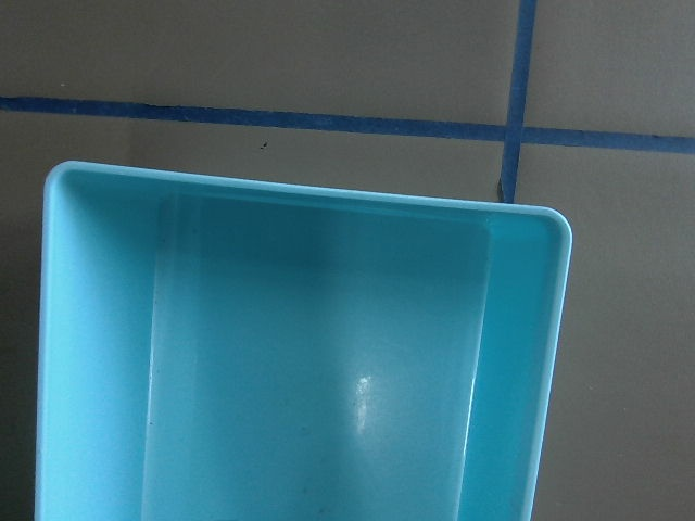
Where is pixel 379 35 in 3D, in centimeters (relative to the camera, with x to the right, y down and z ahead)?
(2.0, -14.4, 32.3)

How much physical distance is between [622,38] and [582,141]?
0.068 metres

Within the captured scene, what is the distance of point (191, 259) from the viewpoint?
0.339 meters

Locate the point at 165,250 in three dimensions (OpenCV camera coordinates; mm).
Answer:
(-123, -6, 338)

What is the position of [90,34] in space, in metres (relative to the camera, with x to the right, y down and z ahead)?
(-0.171, -0.149, 0.332)

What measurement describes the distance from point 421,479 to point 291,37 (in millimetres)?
309

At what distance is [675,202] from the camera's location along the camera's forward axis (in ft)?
1.058

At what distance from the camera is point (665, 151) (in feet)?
1.049

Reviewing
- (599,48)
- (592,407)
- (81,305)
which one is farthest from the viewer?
(592,407)

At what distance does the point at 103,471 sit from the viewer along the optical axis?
0.304 metres

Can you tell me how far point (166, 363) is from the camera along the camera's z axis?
0.346 meters

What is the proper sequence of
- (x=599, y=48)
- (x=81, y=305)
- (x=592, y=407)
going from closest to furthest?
(x=81, y=305), (x=599, y=48), (x=592, y=407)

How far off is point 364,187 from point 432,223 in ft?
0.167

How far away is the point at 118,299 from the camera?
0.977 feet

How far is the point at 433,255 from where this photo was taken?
1.086 feet

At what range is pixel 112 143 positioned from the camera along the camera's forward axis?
338 mm

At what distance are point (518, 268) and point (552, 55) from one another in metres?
0.141

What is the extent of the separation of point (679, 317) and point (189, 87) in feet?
1.172

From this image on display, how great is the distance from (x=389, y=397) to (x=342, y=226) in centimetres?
12.1

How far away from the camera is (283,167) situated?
33.4 centimetres

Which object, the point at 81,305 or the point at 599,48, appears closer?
the point at 81,305

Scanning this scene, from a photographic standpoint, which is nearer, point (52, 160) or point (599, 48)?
point (599, 48)

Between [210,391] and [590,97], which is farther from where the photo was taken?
[210,391]
